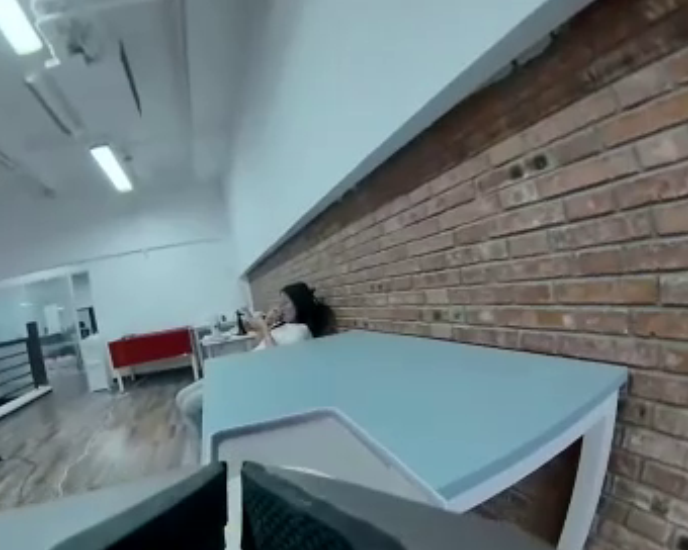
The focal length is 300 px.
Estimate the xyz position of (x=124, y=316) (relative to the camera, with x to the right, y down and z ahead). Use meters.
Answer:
(-3.279, 0.578, 3.782)

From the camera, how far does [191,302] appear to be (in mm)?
4303

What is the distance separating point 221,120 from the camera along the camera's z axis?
321.9 cm

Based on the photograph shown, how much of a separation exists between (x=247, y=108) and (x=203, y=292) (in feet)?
9.731

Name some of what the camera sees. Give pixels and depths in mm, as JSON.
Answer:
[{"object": "tray", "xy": [290, 445], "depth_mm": 421}]

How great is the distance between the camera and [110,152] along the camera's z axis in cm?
261.5

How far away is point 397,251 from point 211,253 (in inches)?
156.94

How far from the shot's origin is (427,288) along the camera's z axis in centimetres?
115.9

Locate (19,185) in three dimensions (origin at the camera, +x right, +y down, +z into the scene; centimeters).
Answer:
(-461.8, -160.7, 283.8)

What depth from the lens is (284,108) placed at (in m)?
1.732

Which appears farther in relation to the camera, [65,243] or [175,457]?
[65,243]

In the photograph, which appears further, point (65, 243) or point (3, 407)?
point (65, 243)

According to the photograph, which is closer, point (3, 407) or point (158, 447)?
point (158, 447)

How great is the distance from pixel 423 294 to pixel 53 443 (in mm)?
3130

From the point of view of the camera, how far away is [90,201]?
372.3 centimetres

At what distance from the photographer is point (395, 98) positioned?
92.6 centimetres

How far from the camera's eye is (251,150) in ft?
8.547

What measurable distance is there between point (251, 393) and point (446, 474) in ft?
1.778
